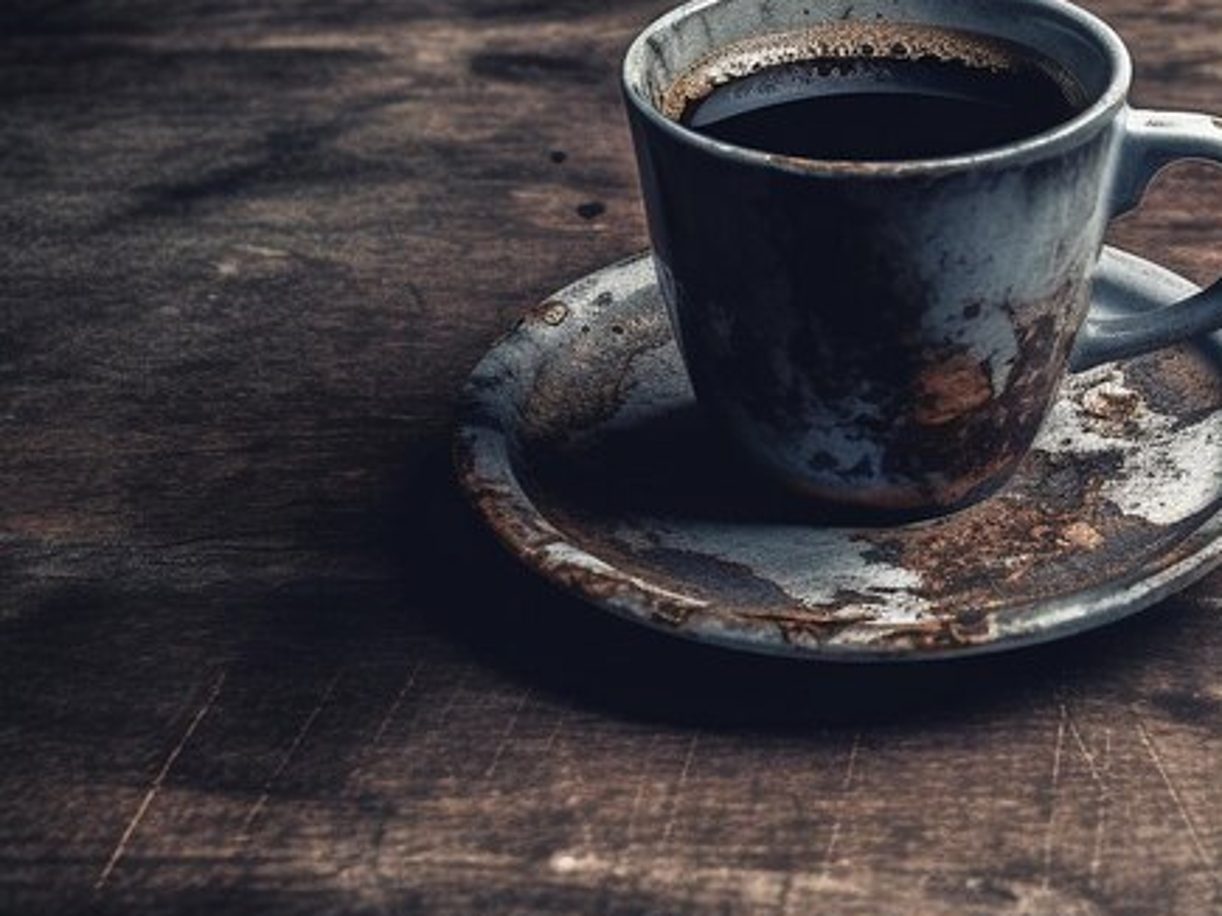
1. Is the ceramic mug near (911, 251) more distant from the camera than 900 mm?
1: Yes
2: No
2
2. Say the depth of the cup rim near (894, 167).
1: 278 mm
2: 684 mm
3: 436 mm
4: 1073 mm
3
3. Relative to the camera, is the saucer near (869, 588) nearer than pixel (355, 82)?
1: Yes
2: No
1
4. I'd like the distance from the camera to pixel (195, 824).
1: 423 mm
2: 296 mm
1
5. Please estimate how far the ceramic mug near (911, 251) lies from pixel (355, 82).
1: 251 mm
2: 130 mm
1
